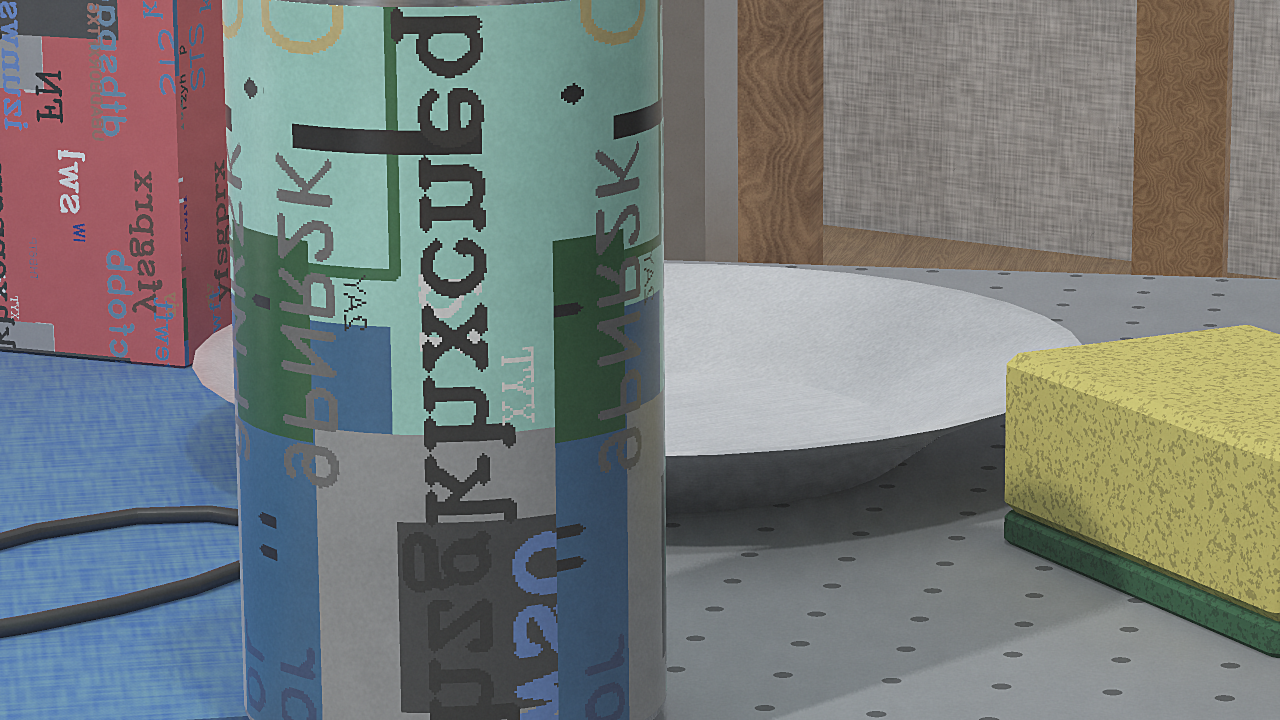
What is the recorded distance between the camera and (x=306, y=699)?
22.49 inches

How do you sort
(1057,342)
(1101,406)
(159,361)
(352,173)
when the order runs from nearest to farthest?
(352,173), (1101,406), (1057,342), (159,361)

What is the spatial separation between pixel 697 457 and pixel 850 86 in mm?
4061

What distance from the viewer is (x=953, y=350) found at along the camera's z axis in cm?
79.8

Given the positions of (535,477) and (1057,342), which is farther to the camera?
(1057,342)

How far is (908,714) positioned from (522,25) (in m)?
0.134

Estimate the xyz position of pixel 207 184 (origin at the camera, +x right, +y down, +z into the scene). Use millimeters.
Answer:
(-96, -39, 849)

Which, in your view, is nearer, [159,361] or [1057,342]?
[1057,342]

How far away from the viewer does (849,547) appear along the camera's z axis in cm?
70.1

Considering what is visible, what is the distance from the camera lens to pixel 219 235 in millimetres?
856

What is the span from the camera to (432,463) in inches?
21.87

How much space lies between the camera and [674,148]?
338.0 centimetres

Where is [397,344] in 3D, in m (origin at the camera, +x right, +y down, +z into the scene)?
(-0.035, -0.002, 0.552)

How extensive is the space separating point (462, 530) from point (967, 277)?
1.328 ft

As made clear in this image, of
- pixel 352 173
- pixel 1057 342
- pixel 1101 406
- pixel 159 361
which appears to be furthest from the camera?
pixel 159 361

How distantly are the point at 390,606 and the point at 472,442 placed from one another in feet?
0.091

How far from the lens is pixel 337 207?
551mm

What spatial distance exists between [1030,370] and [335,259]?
7.03 inches

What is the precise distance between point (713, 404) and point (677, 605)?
0.435 ft

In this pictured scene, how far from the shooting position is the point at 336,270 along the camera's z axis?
55.3 centimetres

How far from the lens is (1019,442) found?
694 millimetres

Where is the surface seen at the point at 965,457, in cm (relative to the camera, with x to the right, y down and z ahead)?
(6.5, 2.0, 76.7)
